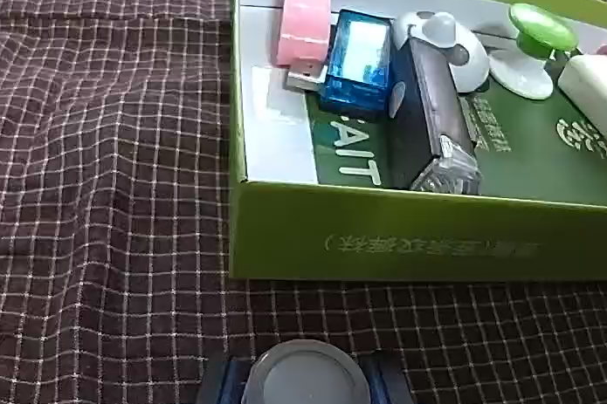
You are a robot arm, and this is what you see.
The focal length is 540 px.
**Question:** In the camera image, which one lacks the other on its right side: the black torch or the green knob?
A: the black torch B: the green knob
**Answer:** B

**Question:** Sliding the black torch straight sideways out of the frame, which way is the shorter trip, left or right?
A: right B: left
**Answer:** A

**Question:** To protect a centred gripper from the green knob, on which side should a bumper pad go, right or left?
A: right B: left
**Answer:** A

